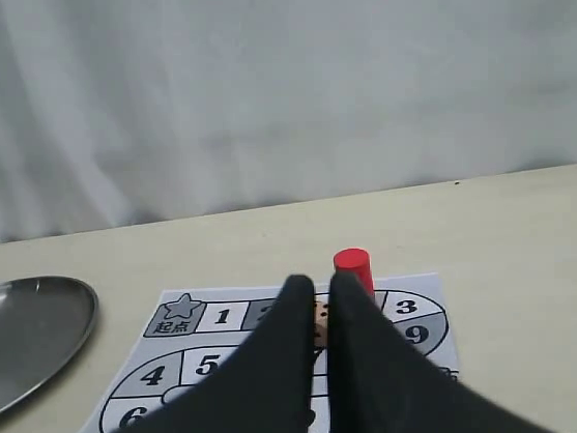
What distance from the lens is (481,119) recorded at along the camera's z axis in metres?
0.68

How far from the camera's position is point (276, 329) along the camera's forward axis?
0.09 m

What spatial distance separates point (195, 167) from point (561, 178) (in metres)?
0.50

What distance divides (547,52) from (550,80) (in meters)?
0.04

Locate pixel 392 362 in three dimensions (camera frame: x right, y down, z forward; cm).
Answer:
(1.6, 2.2, 7.8)

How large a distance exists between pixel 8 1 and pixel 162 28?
7.48 inches

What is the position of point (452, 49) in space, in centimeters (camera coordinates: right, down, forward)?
(20.8, -21.2, 63.6)

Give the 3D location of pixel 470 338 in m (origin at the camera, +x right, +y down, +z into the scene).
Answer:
(0.152, 0.101, 0.429)

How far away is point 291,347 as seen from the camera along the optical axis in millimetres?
83

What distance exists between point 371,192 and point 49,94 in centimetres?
46.1

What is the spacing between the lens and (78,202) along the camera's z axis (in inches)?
30.61

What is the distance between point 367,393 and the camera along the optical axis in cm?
6.8

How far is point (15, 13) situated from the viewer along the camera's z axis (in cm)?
64.8

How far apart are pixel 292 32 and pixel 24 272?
47.3cm

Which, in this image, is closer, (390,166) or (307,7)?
(307,7)

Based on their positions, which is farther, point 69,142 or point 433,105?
point 69,142

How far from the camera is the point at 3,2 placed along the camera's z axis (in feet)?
2.10

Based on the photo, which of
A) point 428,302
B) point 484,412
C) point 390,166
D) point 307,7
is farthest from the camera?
point 390,166

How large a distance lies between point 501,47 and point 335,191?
288mm

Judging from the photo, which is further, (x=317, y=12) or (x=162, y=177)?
(x=162, y=177)

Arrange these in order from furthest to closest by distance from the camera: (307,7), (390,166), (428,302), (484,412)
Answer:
(390,166) → (307,7) → (428,302) → (484,412)

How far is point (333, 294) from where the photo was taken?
0.343 ft

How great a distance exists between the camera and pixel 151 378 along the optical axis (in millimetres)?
461
